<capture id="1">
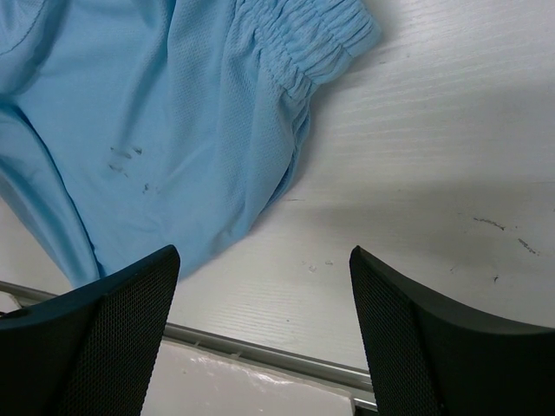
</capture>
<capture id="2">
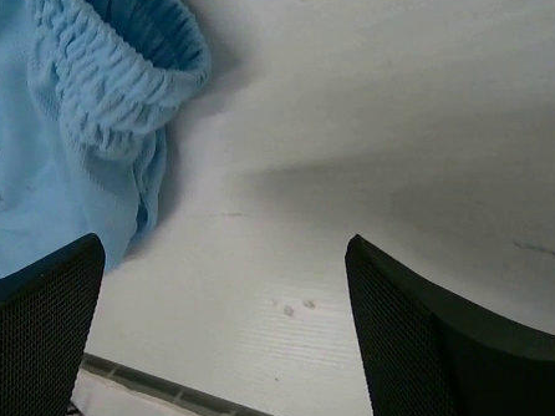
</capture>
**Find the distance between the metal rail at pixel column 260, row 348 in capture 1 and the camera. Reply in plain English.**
The distance from the camera to the metal rail at pixel column 260, row 348 in capture 1 is 33.6 cm.

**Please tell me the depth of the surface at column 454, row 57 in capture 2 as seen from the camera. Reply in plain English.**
The distance from the camera to the surface at column 454, row 57 in capture 2 is 12.5 cm.

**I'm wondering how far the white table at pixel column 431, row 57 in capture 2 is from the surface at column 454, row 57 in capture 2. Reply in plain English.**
Taking depth into account, the surface at column 454, row 57 in capture 2 and the white table at pixel column 431, row 57 in capture 2 are 0.6 cm apart.

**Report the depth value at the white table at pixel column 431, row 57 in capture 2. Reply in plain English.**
The white table at pixel column 431, row 57 in capture 2 has a depth from the camera of 12.8 cm.

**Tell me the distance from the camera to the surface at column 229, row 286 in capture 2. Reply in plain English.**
Relative to the camera, the surface at column 229, row 286 in capture 2 sits at a depth of 24.7 cm.

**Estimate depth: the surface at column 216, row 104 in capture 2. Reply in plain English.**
The depth of the surface at column 216, row 104 in capture 2 is 17.5 cm.

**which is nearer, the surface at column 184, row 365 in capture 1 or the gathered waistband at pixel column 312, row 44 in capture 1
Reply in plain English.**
Checking the surface at column 184, row 365 in capture 1 against the gathered waistband at pixel column 312, row 44 in capture 1, the one with less depth is the gathered waistband at pixel column 312, row 44 in capture 1.

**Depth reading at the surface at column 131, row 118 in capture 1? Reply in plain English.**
The z-distance from the camera to the surface at column 131, row 118 in capture 1 is 25.6 cm.

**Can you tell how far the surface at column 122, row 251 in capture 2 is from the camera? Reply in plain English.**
The estimated depth of the surface at column 122, row 251 in capture 2 from the camera is 21.9 cm.

